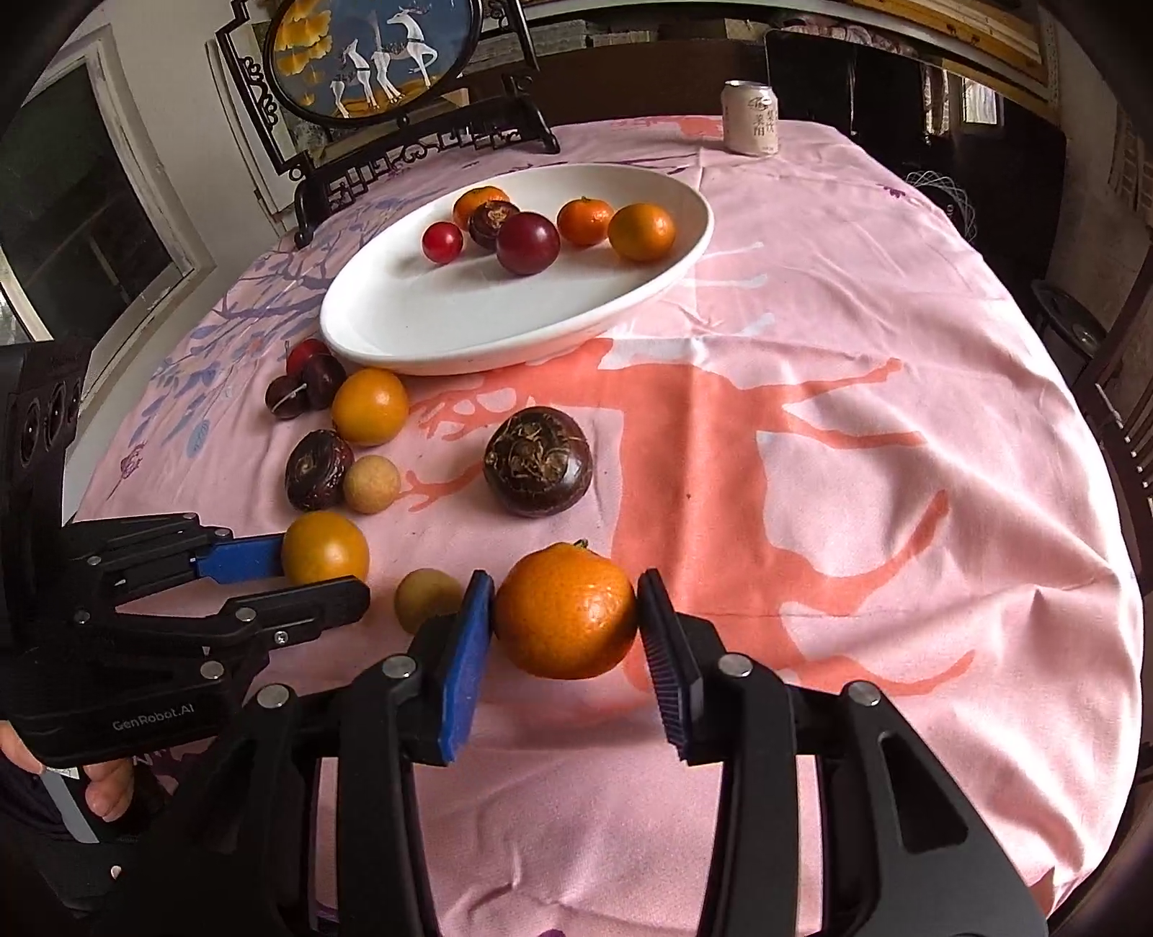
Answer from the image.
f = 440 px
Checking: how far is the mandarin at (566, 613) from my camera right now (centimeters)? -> Approximately 10.1 cm.
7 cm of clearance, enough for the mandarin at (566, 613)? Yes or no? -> yes
